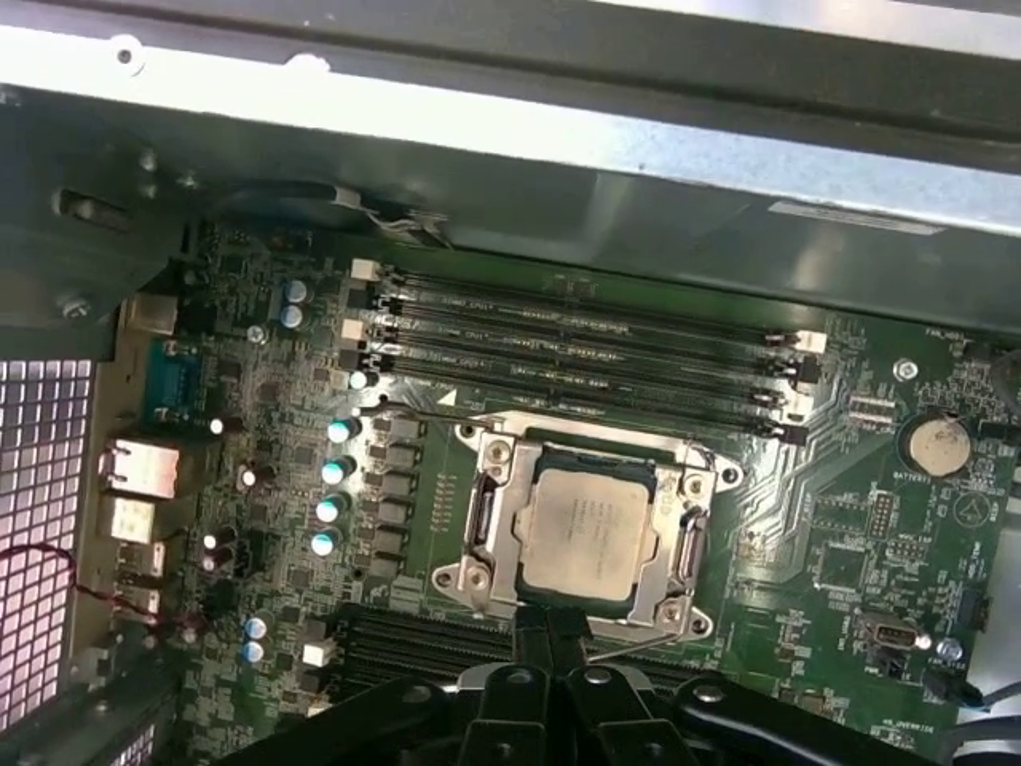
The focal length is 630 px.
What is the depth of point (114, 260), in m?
0.17
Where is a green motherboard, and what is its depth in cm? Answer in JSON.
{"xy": [830, 543], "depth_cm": 22.5}
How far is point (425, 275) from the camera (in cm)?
22.5
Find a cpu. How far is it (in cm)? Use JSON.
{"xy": [586, 536], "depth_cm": 22.2}
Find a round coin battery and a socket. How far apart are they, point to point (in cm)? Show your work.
Round coin battery: at (934, 444), depth ≈ 21.4 cm
Socket: at (487, 519), depth ≈ 22.7 cm
Offset in the image plane ≈ 15.6 cm
Depth offset = 22.7 - 21.4 = 1.3 cm
Total distance = √(offset in the image plane² + depth offset²) = √(15.6² + 1.3²) = 15.7 cm
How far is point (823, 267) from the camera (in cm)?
16.3
